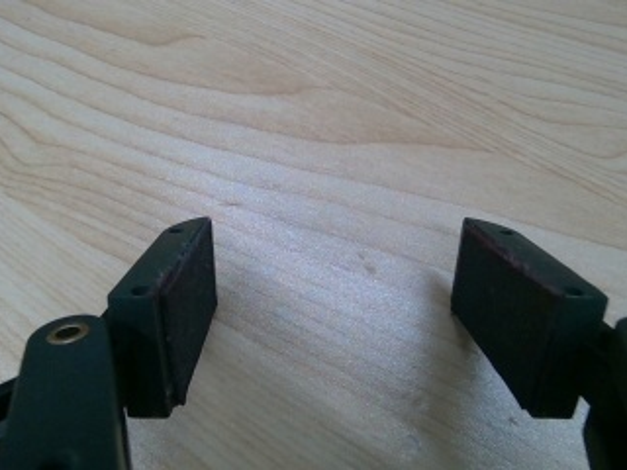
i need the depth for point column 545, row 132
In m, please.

Approximately 0.141 m.

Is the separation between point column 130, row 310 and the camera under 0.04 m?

Nope.

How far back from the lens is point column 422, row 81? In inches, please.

Point column 422, row 81 sits about 5.9 in away.

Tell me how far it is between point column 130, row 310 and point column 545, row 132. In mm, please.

Looks like 137 mm.

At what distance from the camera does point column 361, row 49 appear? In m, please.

Its depth is about 0.156 m.

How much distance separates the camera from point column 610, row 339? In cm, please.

The depth is 6.4 cm.

